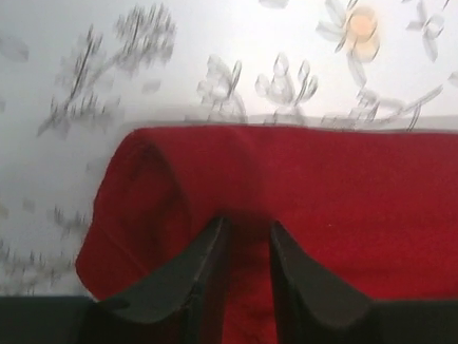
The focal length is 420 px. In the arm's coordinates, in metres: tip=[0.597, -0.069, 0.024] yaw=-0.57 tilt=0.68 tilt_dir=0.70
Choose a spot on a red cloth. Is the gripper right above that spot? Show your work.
Red cloth: at (413, 215)
Going straight down, the gripper lands at: (245, 227)
Error right in the image ≈ 0.066 m
Error up in the image ≈ 0.001 m
Image right, in the arm's axes = (cos(yaw), sin(yaw)) = (cos(-0.57), sin(-0.57)) = (0.842, -0.540)
Image up, in the arm's axes = (-sin(yaw), cos(yaw)) = (0.540, 0.842)
Move = error right × image right + error up × image up = 0.066 × (0.842, -0.540) + 0.001 × (0.540, 0.842) = (0.056, -0.035) m
Goal = tip + move = (0.597, -0.069) + (0.056, -0.035) = (0.653, -0.104) m
Distance to move = √(0.056² + (-0.035)²) = 0.066 m
Lined up (within 0.02 m)? 0.066 ≥ 0.02, so no
